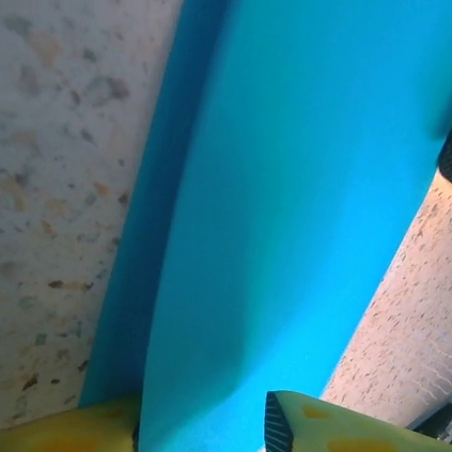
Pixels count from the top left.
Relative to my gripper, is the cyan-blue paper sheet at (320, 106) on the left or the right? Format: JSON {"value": "right"}
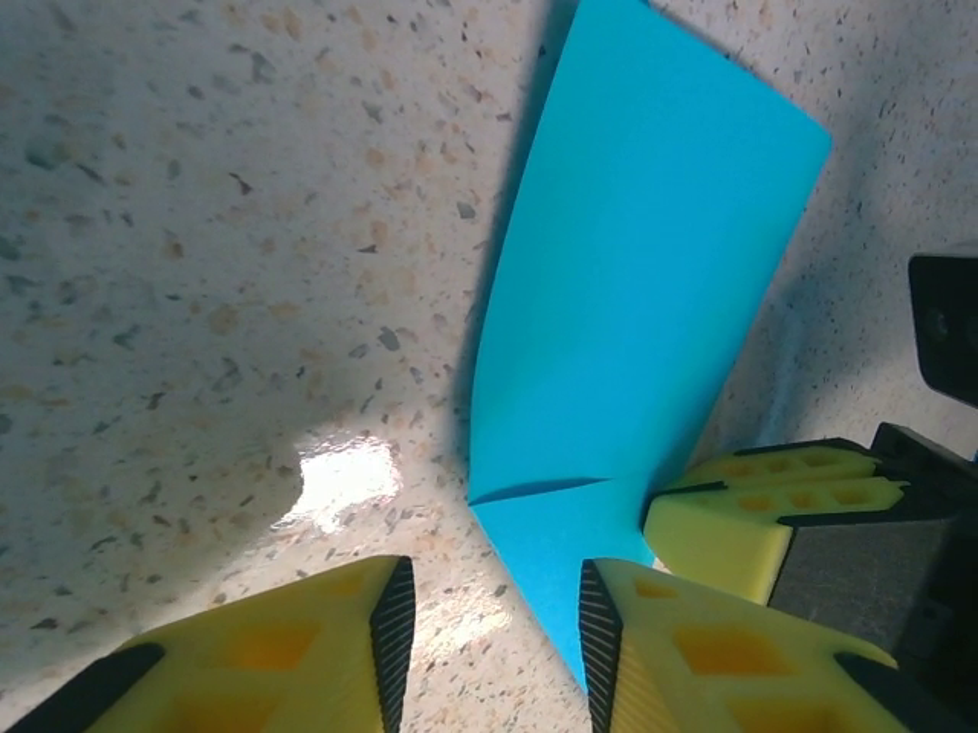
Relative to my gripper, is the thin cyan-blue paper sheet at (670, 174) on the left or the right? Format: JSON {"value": "right"}
